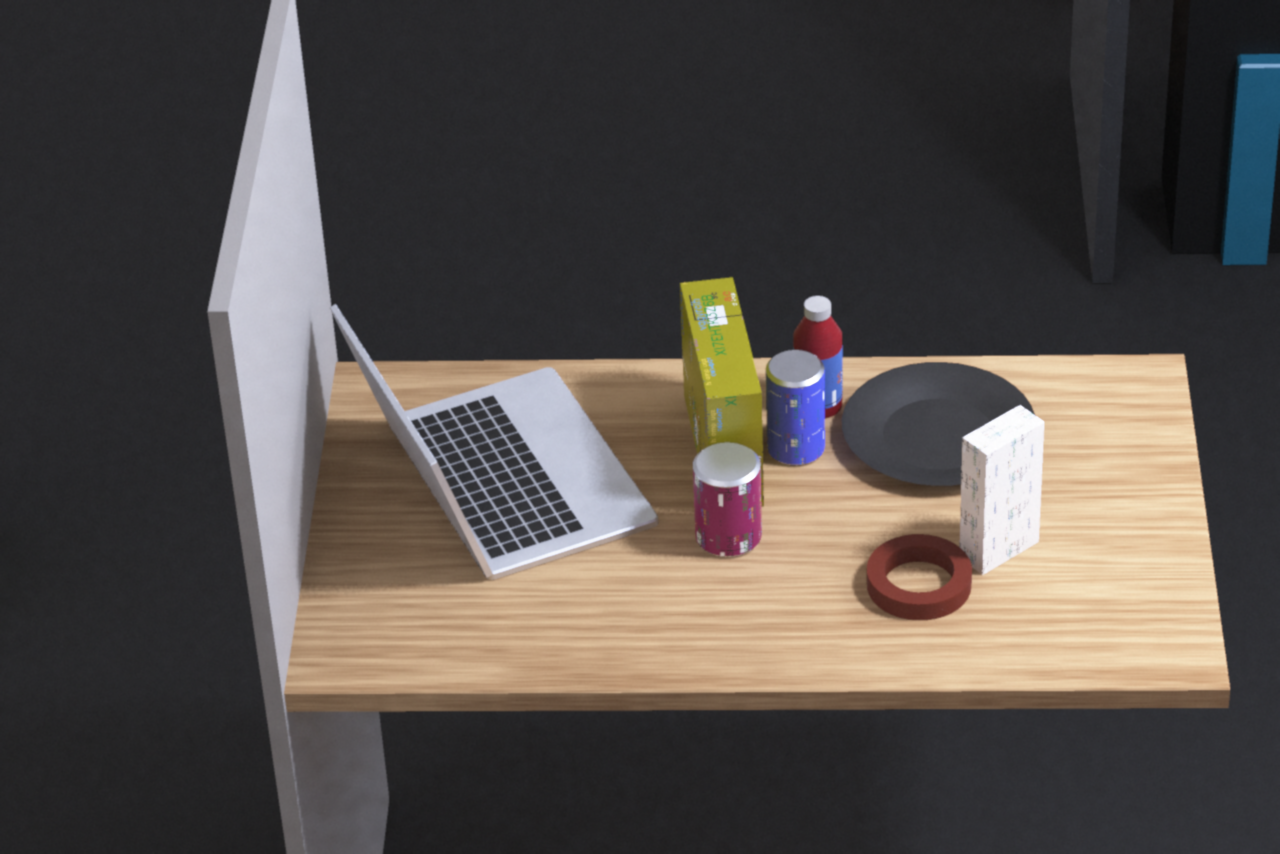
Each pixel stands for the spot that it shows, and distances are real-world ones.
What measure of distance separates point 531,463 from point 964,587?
1.748ft

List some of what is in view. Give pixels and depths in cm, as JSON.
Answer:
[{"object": "can", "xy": [795, 407], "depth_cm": 396.8}]

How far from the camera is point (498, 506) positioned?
3.972 meters

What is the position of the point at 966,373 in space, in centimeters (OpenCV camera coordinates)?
(38.0, -6.2, 411.6)

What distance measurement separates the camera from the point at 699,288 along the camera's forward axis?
158.12 inches

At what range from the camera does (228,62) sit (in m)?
6.065

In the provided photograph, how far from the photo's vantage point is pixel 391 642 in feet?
12.552

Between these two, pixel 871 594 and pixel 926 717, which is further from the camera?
pixel 926 717

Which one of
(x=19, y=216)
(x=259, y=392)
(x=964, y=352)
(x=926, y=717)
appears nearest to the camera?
(x=259, y=392)

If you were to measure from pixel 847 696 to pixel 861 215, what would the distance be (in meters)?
2.013

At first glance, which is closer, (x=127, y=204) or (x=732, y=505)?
(x=732, y=505)

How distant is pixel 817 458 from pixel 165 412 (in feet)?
5.250

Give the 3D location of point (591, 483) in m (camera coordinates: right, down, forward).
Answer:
(-0.055, 0.064, 3.999)

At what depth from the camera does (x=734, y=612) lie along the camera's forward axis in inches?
151.27

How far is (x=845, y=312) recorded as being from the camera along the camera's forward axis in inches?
215.15

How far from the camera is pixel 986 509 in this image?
12.513ft

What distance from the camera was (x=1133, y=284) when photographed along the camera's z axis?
5.492 metres

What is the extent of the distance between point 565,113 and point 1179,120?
107.2cm
